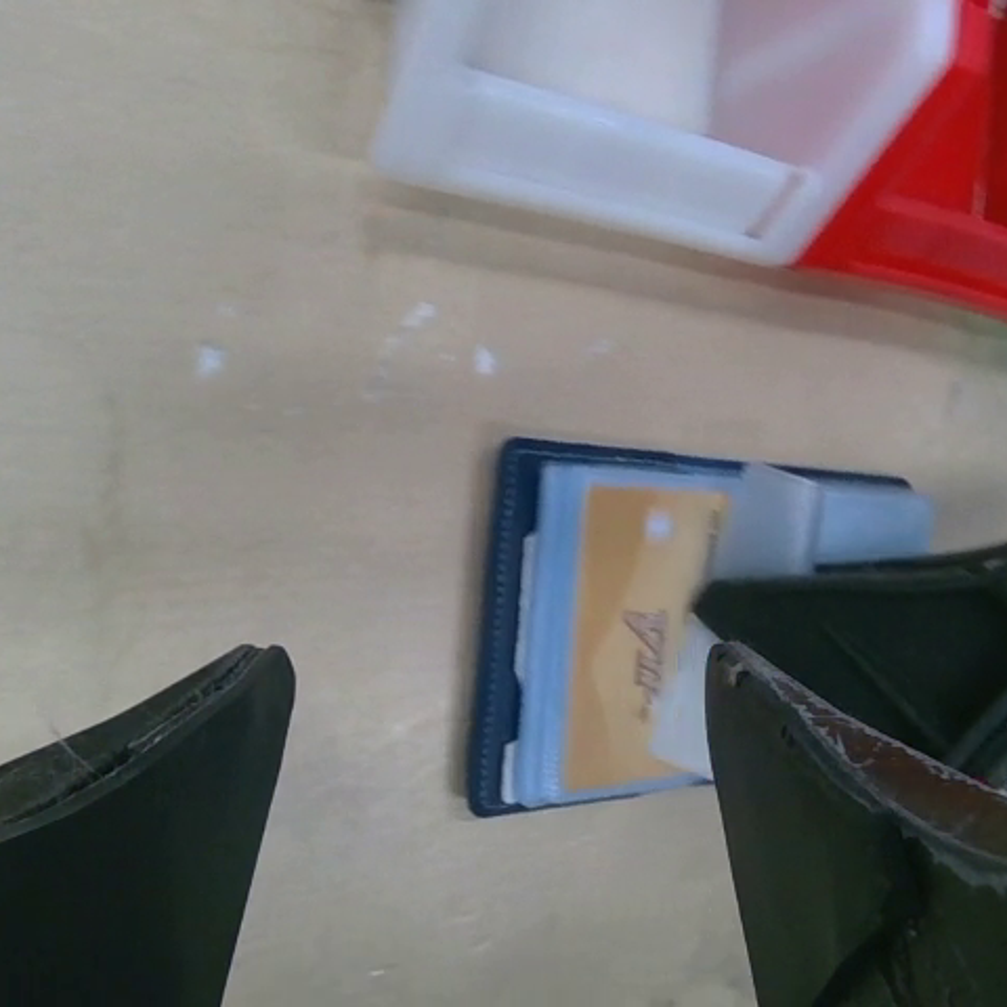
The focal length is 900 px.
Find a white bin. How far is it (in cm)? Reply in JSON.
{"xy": [647, 145], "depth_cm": 21.0}
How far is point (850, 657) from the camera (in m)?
0.233
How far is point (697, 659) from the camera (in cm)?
27.3
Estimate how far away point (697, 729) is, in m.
0.275
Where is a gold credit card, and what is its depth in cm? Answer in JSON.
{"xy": [647, 525], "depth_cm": 26.1}
